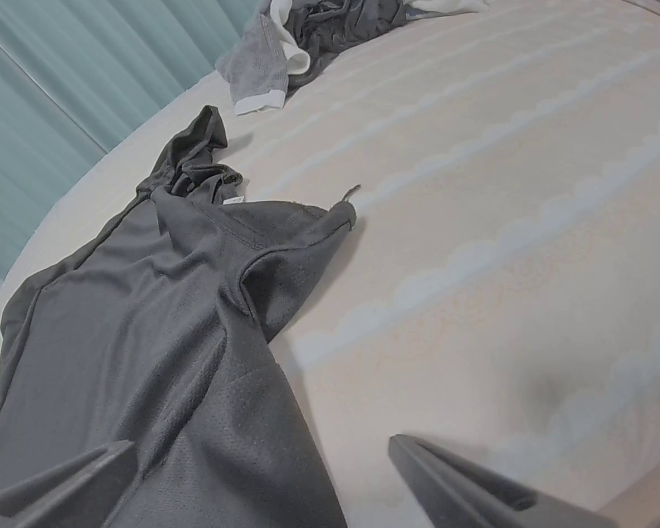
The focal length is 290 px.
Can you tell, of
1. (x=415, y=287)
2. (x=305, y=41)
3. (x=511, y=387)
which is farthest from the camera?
(x=305, y=41)

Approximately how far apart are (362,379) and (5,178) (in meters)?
2.35

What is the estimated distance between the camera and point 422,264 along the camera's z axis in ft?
0.47

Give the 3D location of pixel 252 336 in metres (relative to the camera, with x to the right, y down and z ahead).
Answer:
(-0.036, 0.034, 0.131)

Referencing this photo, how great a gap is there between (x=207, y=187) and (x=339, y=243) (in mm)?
179

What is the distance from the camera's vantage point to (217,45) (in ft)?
4.04

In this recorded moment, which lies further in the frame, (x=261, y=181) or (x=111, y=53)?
(x=111, y=53)

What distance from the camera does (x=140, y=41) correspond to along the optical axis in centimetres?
106.0

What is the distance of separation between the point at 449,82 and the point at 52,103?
189.8 cm

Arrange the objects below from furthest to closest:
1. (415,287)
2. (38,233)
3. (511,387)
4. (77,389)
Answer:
(38,233)
(77,389)
(415,287)
(511,387)

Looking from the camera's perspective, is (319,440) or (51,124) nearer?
(319,440)

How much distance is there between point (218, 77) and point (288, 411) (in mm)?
1011

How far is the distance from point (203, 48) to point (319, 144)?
151.3 centimetres

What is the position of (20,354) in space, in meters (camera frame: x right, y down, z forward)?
(-0.436, 0.122, 0.248)

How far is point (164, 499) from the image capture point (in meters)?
0.09

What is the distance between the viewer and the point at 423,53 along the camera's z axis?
1.032ft

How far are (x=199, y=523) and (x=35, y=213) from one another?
2362mm

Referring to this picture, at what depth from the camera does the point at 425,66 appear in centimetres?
28.9

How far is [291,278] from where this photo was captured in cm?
14.8

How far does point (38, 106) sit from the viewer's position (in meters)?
0.98

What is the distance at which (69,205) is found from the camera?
750 millimetres

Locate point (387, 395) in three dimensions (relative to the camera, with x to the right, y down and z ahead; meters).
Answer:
(0.024, 0.050, 0.109)

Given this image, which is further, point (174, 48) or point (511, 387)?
point (174, 48)
